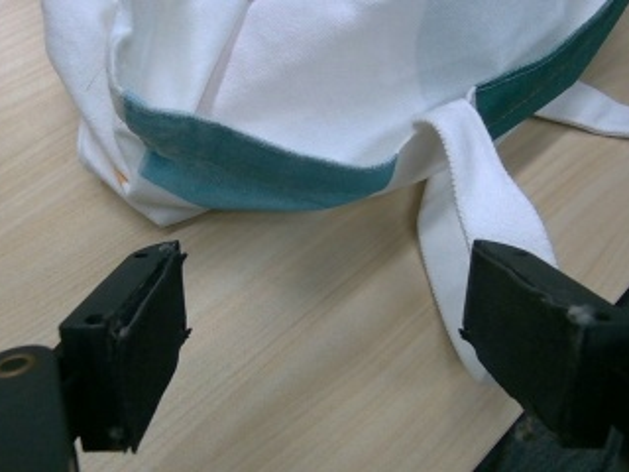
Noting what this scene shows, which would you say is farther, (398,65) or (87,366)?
(398,65)

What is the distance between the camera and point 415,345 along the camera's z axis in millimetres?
173

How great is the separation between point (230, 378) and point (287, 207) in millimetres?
68

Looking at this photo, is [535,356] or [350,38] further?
[350,38]

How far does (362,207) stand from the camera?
0.20 metres

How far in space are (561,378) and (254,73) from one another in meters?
0.15

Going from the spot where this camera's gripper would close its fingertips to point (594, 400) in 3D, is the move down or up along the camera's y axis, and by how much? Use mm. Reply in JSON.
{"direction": "down", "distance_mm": 19}

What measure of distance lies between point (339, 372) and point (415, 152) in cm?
8.7

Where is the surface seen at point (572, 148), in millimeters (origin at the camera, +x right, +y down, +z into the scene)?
(132, -45, 225)

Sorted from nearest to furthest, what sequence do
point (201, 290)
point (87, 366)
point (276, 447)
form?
point (87, 366) < point (276, 447) < point (201, 290)

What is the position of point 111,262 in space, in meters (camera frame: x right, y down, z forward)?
(-0.086, 0.011, 0.176)

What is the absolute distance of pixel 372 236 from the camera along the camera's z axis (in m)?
0.19

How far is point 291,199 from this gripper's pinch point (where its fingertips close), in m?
0.05

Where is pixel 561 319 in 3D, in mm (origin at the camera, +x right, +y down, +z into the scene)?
(40, 14, 71)

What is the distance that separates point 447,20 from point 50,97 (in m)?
0.19

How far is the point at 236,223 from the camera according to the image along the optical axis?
0.621 feet

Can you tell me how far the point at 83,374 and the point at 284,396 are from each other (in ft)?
0.34

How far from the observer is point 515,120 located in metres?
0.20

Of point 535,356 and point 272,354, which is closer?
point 535,356

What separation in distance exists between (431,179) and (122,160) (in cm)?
13.2

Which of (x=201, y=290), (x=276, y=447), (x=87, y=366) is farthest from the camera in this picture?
(x=201, y=290)

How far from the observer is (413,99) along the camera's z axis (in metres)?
0.18

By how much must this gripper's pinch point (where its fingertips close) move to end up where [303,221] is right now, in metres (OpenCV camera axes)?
(-0.009, -0.014, 0.079)

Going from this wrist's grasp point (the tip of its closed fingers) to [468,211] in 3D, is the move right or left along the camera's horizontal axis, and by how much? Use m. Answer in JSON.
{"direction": "right", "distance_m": 0.042}

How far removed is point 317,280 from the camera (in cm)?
18.1

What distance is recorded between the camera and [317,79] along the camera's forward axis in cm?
17.3

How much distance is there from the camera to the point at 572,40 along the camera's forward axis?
177 millimetres
